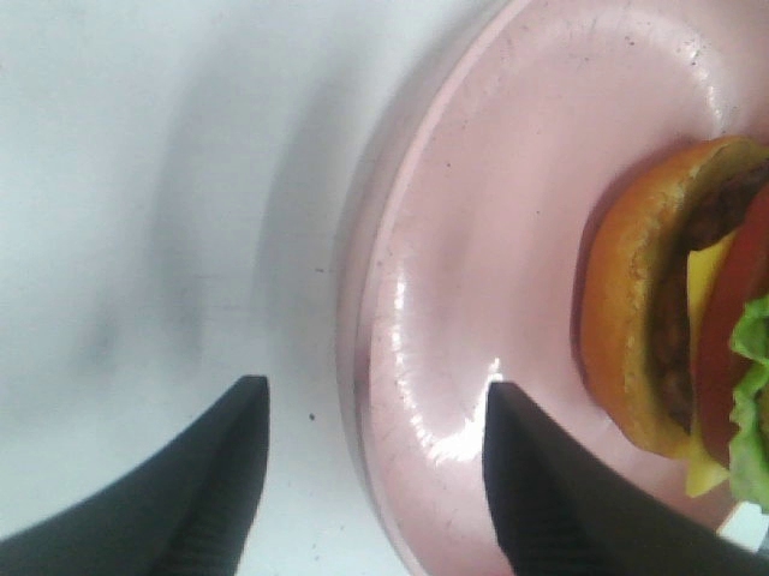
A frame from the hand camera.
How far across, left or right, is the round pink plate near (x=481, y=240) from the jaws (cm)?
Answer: 2.2 centimetres right, roughly.
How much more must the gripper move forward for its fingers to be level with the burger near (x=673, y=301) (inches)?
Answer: The burger near (x=673, y=301) is 2.0 inches ahead.
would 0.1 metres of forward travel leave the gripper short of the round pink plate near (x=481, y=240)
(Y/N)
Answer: N
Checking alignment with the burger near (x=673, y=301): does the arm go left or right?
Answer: My answer: right.
